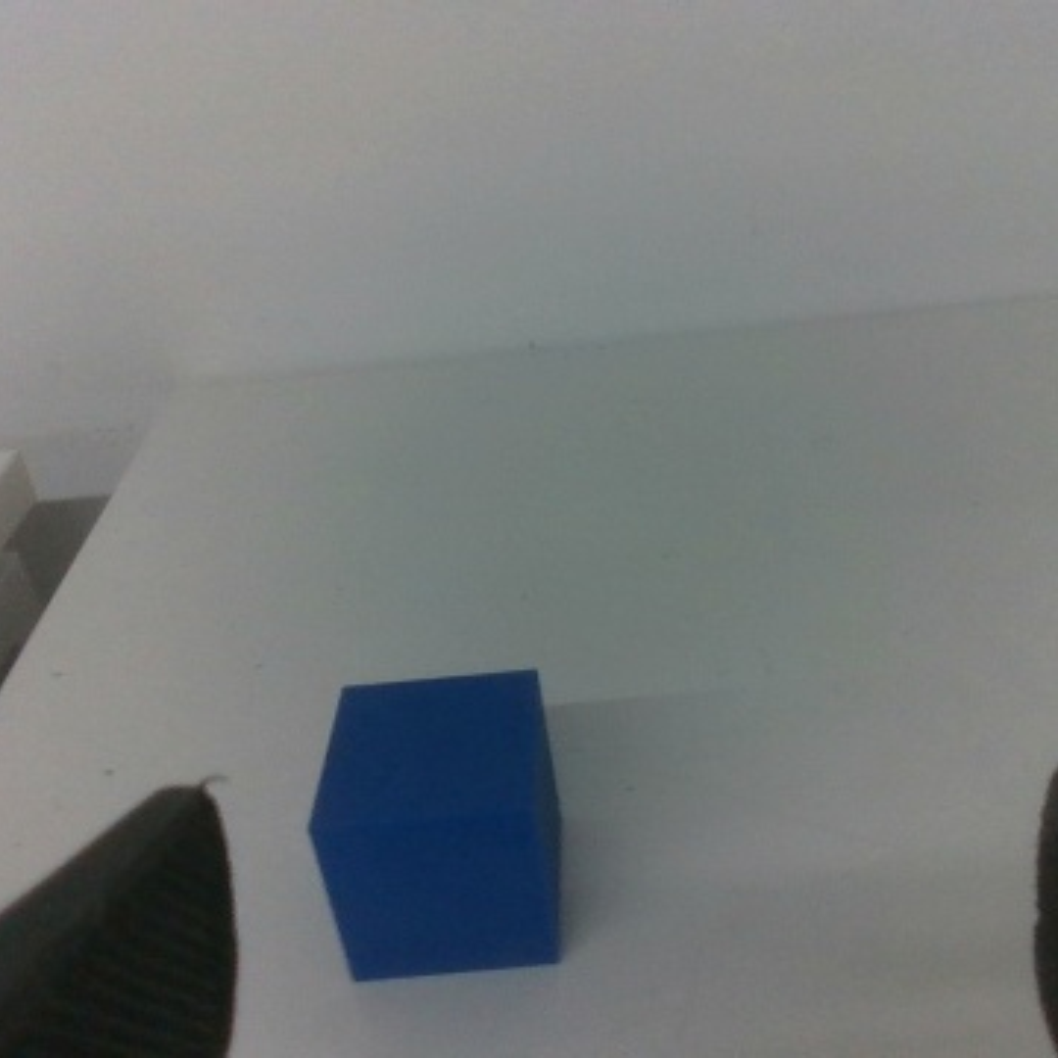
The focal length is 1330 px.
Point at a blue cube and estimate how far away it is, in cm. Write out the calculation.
Location: (439, 818)
Opposite edges: (421, 679), (448, 971)
Span in pixels = √((448 − 421)² + (971 − 679)²) = 293 px
True span ≈ 6.8 cm
Depth = focal length × true span / span in pixels = 1330 × 6.8 / 293 = 30.9 cm
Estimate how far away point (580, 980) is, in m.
0.311
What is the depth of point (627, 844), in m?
0.346
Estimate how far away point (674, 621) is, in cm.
43.0
